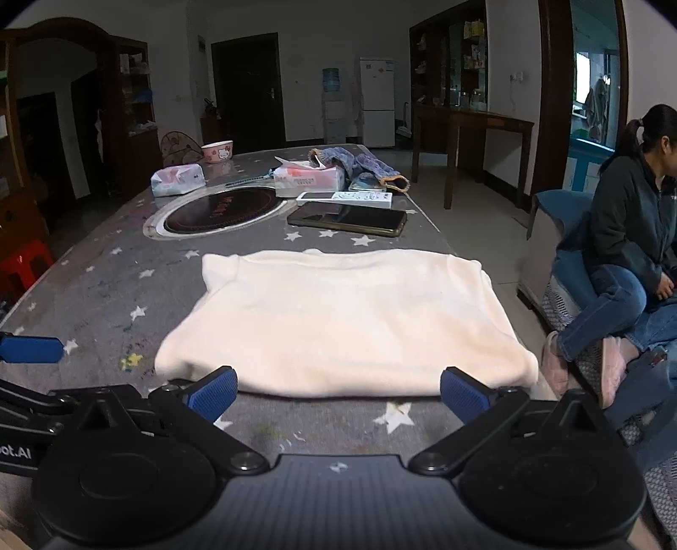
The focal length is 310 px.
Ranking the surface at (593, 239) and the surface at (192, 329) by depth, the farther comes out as the surface at (593, 239).
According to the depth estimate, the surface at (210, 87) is 3754 mm from the camera.
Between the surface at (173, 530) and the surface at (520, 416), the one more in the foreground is the surface at (173, 530).
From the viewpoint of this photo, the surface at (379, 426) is 186 mm away.
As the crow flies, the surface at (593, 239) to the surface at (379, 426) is 1076 mm.
